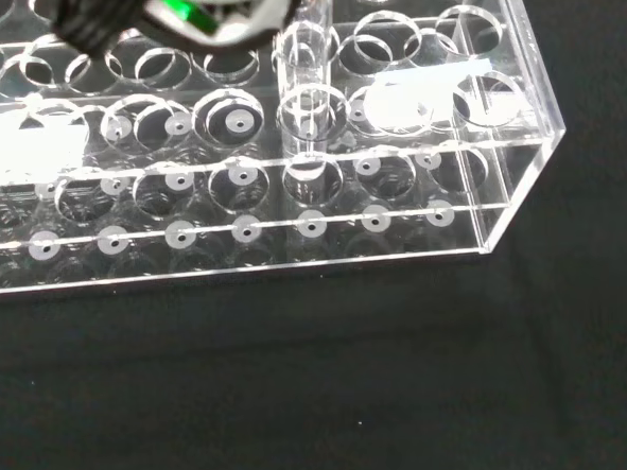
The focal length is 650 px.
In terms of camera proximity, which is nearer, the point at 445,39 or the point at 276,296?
the point at 445,39

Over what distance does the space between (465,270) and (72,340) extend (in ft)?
0.457

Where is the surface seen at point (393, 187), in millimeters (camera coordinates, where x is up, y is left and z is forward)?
(16, -26, 212)

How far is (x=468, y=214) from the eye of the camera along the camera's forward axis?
0.794ft

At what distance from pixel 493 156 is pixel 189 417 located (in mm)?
128

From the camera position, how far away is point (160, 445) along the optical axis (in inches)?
8.09

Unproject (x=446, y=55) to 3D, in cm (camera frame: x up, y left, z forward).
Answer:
(5.4, -4.0, 19.6)

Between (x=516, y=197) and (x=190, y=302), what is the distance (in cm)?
11.5

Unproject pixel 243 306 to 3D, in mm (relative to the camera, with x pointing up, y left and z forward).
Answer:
(-25, 25, 227)

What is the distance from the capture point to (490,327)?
0.740ft

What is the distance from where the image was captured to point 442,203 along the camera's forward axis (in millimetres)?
209

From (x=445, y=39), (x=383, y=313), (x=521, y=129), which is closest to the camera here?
(x=521, y=129)

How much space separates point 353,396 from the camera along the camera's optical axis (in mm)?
214

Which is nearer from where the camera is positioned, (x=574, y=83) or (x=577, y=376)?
(x=577, y=376)

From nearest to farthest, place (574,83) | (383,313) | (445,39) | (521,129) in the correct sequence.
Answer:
(521,129) < (445,39) < (383,313) < (574,83)

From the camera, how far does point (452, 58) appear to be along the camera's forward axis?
19.5 centimetres

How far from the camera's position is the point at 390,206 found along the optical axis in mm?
208

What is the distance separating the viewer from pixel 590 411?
0.700ft

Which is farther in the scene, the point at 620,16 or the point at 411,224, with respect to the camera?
the point at 620,16

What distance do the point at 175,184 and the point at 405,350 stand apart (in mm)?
98

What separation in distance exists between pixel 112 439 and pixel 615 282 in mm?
180

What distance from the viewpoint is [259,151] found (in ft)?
0.594

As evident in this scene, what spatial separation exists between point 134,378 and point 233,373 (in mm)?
33
